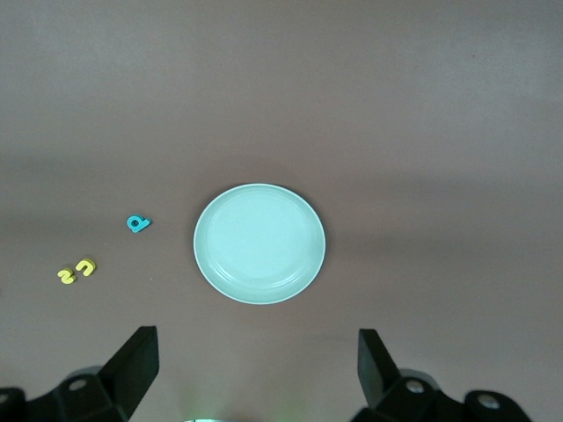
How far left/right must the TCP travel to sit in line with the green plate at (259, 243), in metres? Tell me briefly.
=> Laterally, the green plate at (259, 243) lies away from the gripper tips by 0.02 m left.
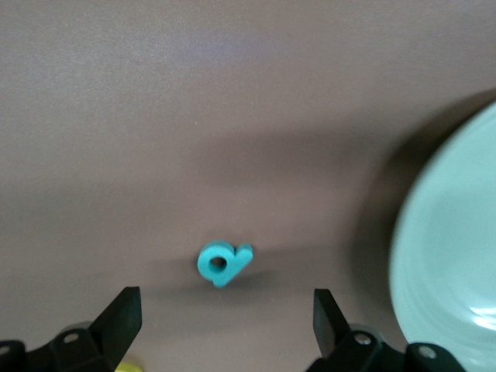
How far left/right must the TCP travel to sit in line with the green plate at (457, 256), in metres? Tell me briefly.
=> Laterally, the green plate at (457, 256) lies away from the gripper tips by 0.14 m right.
